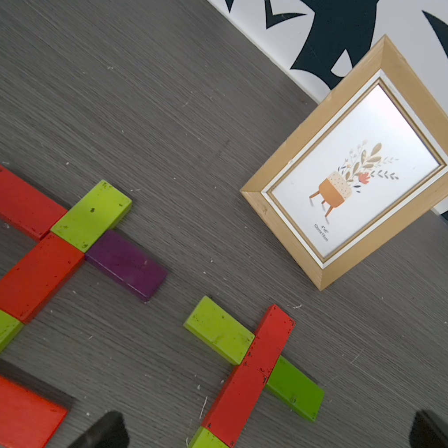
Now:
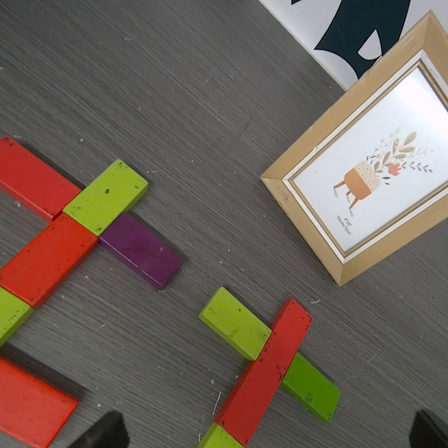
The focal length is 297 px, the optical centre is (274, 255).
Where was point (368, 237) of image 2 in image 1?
[344, 242]
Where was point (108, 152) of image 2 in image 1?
[93, 173]
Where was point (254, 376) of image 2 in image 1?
[239, 379]
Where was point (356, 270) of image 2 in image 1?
[335, 275]
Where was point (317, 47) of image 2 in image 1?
[292, 67]
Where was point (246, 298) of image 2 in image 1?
[230, 305]
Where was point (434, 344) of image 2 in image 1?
[416, 343]
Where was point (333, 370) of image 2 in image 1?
[317, 372]
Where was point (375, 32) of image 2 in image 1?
[345, 52]
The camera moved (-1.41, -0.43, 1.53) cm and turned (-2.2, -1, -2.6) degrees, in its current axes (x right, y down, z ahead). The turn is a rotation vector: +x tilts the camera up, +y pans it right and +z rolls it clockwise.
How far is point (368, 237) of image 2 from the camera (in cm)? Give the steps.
Match in image 1: (344, 242)
Lens distortion: small
With the camera's turn undone = (344, 242) rotated by (2.2, 1, 2.6) degrees = (350, 234)
Shift in x = 350 - 368 = -18 px
Pixels from centre = 350 - 274 = 76 px
Depth = (focal length * move right - pixels from centre * move ahead) / shift = (297 * (-1.41) - 76 * 1.53) / (-18) = (-418.77 - 116.28) / (-18) = -535.05 / (-18) = 29.7 cm
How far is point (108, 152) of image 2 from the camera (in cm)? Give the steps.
Match in image 1: (93, 173)
Lens distortion: small, but non-square pixels can throw off triangulation
Estimated depth ~ 26.0 cm
